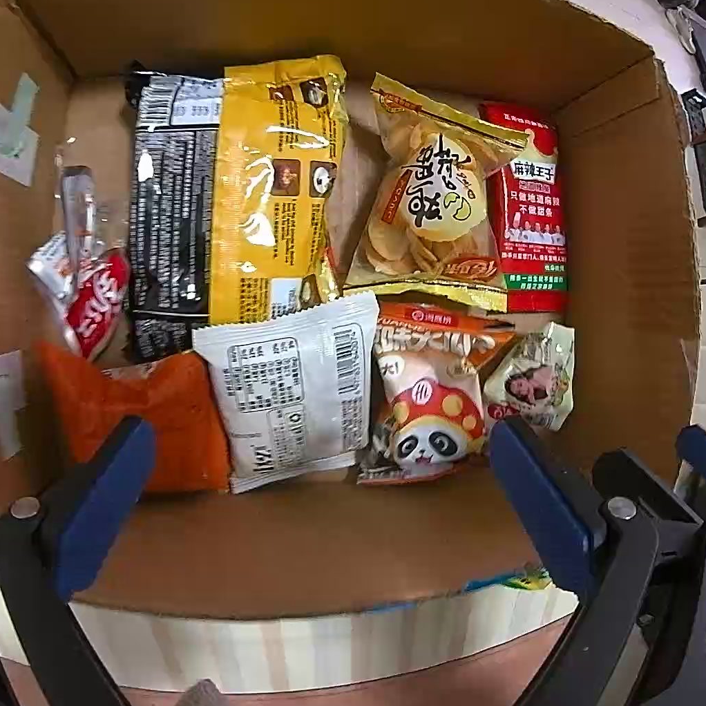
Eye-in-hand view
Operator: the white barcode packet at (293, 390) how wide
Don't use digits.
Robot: three inches
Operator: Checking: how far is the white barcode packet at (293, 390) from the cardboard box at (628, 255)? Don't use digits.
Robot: eight inches
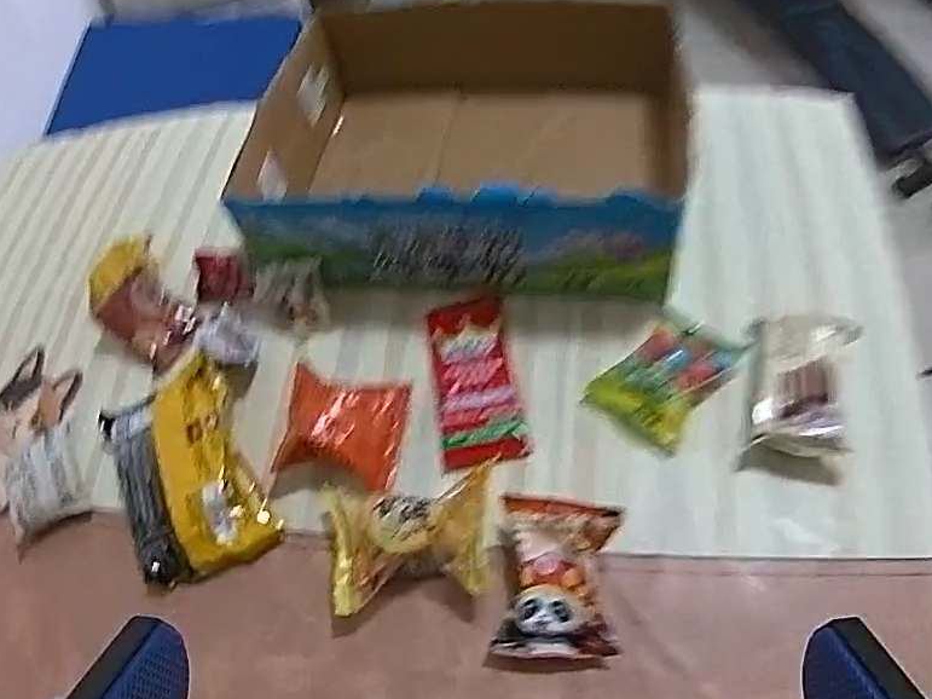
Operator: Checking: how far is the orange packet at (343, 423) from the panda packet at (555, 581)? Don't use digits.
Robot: eight inches
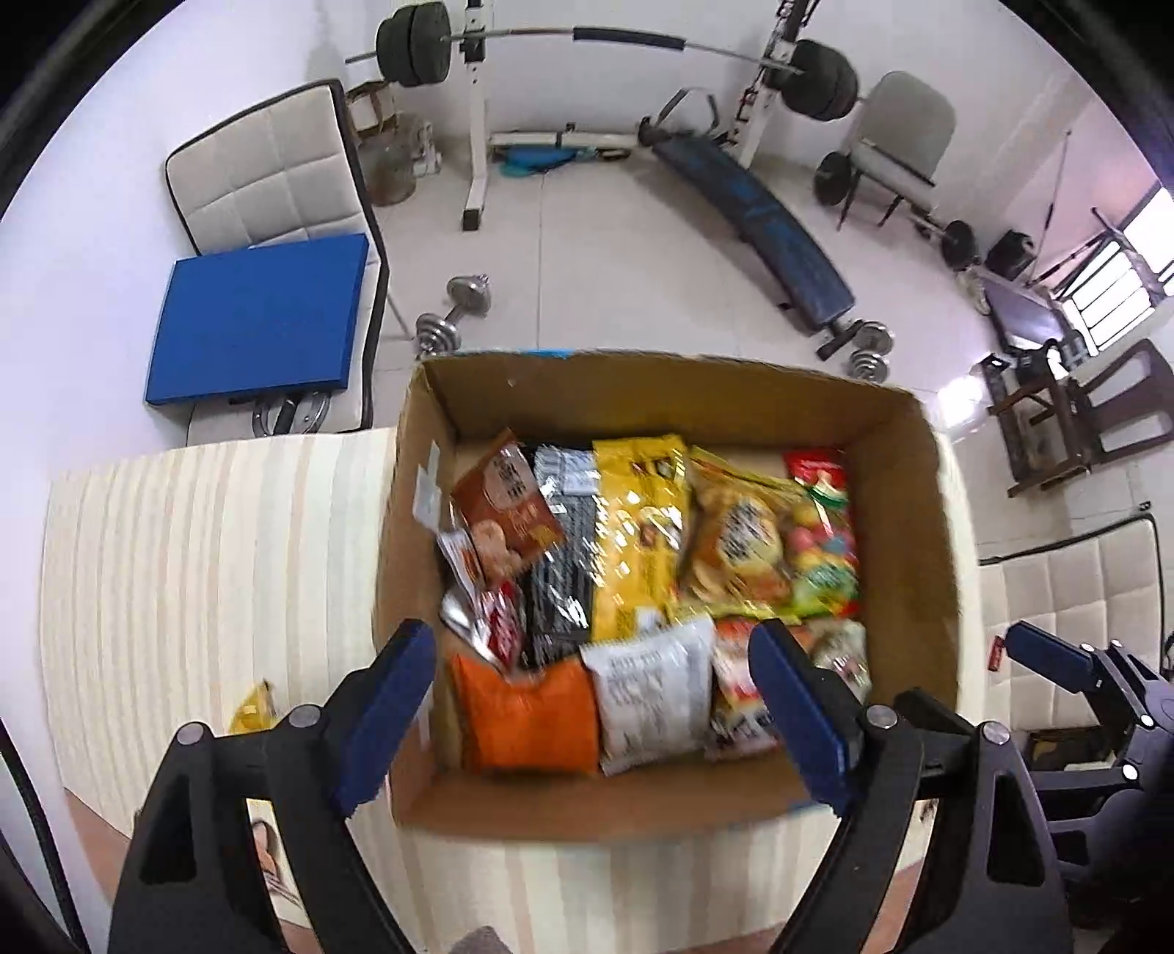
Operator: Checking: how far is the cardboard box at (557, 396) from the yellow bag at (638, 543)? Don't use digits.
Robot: four inches
